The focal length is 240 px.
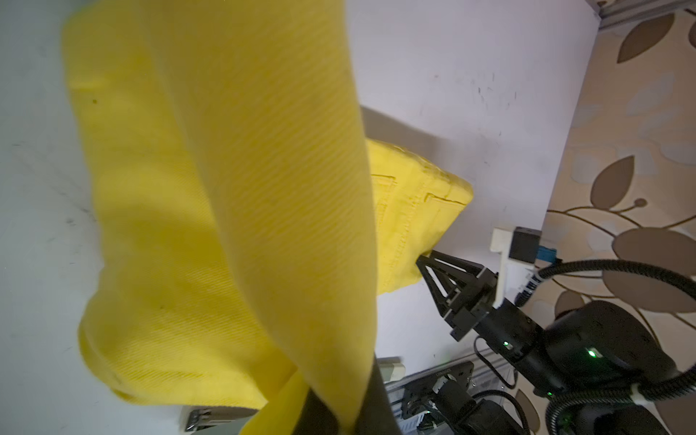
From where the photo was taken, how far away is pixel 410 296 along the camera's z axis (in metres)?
0.41

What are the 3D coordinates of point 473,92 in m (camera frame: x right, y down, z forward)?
(0.194, -0.179, 0.373)

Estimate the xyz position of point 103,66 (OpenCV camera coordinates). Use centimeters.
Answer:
(-15.0, -8.7, 14.9)

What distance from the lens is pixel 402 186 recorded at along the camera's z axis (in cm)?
28.5

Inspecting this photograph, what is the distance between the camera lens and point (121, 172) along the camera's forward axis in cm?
15.3

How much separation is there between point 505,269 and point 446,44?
286mm

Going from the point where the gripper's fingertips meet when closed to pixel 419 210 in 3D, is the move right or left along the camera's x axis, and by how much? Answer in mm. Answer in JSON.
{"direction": "right", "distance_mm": 91}

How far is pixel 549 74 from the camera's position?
45.1cm

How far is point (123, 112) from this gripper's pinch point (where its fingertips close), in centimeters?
18.7

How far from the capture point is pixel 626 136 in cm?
53.4

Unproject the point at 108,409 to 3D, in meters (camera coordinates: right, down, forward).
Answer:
(-0.244, 0.183, 0.247)

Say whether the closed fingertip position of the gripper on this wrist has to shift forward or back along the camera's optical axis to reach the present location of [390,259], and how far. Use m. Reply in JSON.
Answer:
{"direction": "forward", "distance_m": 0.223}

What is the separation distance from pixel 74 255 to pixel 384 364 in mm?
411

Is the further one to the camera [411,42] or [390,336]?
[390,336]

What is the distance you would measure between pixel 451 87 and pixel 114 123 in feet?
1.24

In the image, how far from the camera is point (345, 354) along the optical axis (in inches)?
2.72

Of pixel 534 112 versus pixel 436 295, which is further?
pixel 534 112

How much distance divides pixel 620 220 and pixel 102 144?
2.801ft

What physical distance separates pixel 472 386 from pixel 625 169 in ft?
1.85

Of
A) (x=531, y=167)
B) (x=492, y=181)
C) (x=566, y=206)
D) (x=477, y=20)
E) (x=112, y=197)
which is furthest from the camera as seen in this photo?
(x=566, y=206)

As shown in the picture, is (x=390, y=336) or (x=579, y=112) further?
(x=579, y=112)

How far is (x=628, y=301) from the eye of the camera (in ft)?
1.67

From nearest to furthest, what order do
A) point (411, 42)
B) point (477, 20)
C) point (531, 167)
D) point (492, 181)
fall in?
1. point (411, 42)
2. point (477, 20)
3. point (492, 181)
4. point (531, 167)

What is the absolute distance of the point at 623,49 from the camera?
1.827ft

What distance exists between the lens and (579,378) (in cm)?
24.4

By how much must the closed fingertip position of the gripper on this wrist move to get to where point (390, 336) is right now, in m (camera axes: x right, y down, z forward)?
(0.073, 0.137, 0.315)

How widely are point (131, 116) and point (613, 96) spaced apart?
0.86 meters
